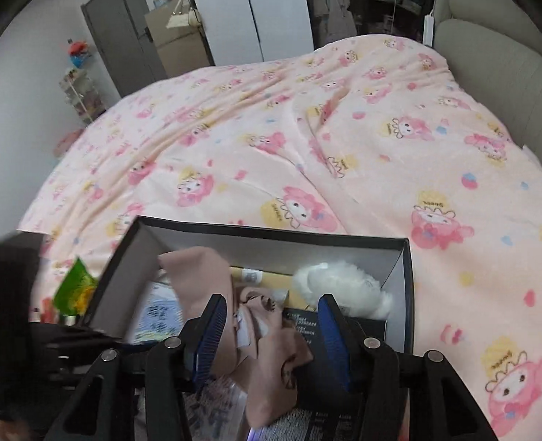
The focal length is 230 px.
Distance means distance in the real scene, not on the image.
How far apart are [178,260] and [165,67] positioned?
200.5cm

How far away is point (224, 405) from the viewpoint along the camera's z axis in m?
0.14

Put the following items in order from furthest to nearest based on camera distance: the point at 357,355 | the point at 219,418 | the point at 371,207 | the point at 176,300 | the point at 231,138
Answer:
1. the point at 231,138
2. the point at 371,207
3. the point at 176,300
4. the point at 219,418
5. the point at 357,355

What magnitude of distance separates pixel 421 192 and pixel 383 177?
0.06 metres

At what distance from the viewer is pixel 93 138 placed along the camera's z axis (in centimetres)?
73.3

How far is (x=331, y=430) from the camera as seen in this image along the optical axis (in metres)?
0.12

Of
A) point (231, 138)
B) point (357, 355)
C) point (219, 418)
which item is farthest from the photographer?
point (231, 138)

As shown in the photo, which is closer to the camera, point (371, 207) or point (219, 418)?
point (219, 418)

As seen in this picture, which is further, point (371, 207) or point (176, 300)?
point (371, 207)

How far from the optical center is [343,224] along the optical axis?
263 mm

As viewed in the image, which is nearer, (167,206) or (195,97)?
(167,206)

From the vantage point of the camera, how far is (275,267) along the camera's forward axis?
22.2cm

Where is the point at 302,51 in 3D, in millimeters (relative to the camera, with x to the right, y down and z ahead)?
(215, -1182, 1242)

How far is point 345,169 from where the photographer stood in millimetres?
317

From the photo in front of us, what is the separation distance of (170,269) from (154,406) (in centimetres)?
16.3

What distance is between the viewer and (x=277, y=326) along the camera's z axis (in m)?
0.16

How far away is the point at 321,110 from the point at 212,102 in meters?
0.34

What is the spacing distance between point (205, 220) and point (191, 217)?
30mm

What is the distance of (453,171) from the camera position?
233mm

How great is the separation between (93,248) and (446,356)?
550mm

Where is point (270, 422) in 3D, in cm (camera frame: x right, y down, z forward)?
(-0.1, 15.8, 12.6)

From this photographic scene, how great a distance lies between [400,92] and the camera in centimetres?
37.9

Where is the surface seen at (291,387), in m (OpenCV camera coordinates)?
(0.016, 0.127, 0.140)
